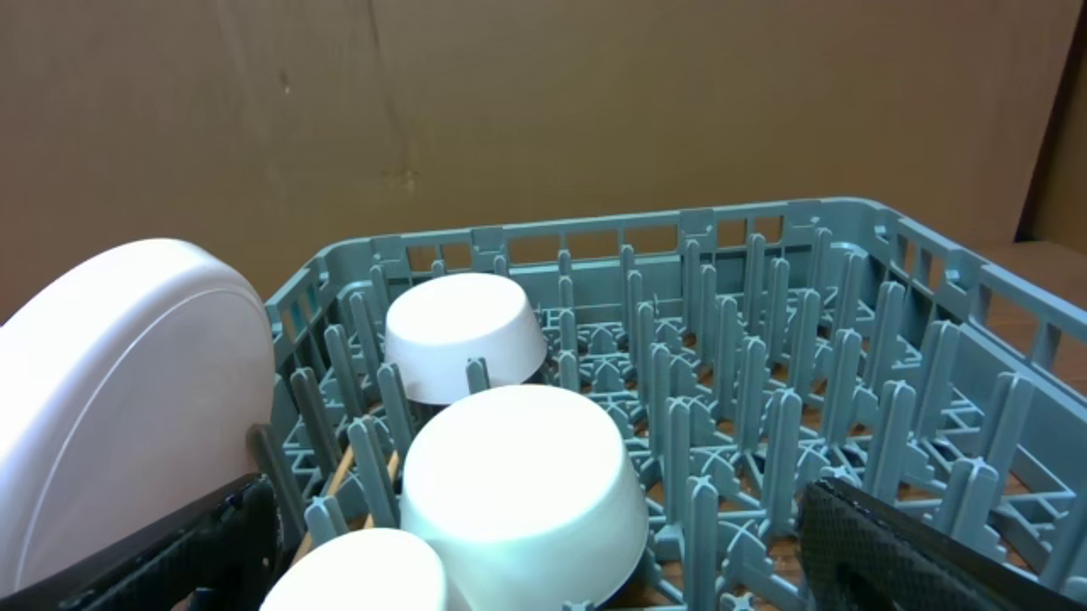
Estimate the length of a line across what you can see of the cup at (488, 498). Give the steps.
Physical span ≈ 10.3 cm
Edges: (401, 498), (642, 498)
Span in the image = 642 - 401 = 241 px
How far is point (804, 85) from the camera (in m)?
0.542
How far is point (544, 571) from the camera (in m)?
0.205
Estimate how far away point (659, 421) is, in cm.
33.6
